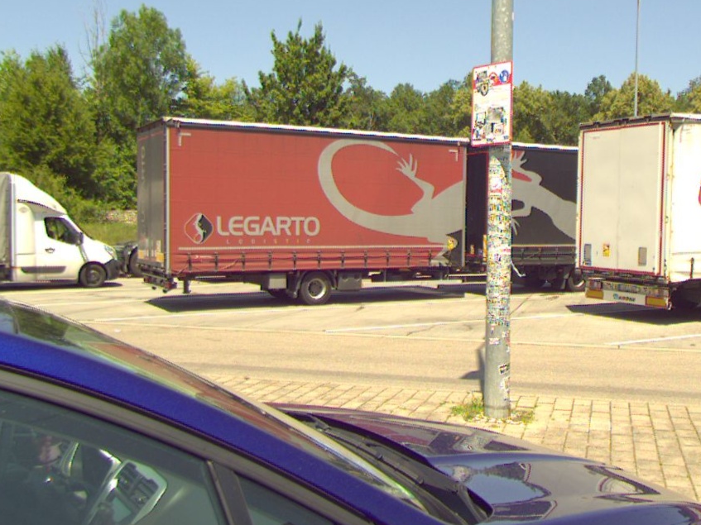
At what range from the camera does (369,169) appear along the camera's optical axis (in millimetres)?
19715

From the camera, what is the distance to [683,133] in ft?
51.5

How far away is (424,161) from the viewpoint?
20461mm

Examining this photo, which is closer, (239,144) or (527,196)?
(239,144)

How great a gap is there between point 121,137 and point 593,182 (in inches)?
1184

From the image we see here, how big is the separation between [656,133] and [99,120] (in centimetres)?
3726

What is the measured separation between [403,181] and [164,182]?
5936 mm

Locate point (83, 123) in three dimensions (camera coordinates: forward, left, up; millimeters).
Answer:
(38718, 12456, 6262)

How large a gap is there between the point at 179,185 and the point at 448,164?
6977 millimetres

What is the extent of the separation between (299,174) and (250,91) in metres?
28.2

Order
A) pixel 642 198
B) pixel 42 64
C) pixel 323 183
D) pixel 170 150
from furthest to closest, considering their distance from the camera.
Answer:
pixel 42 64 → pixel 323 183 → pixel 170 150 → pixel 642 198

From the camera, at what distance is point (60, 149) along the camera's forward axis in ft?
123

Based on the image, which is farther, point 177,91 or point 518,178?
point 177,91

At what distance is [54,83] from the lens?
125 feet

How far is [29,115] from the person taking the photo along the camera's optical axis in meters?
37.7

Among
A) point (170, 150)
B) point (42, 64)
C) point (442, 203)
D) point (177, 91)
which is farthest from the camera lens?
point (177, 91)

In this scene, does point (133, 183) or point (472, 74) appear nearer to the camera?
point (472, 74)

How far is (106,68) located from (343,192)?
26025 millimetres

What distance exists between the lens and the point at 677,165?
51.3ft

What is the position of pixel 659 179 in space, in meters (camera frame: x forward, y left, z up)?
(15.58, -6.02, 1.56)

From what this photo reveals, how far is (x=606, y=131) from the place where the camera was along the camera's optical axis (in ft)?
55.0

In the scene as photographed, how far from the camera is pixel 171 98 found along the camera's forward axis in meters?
43.1

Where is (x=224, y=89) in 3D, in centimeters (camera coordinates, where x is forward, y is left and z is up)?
(4530, 690, 917)
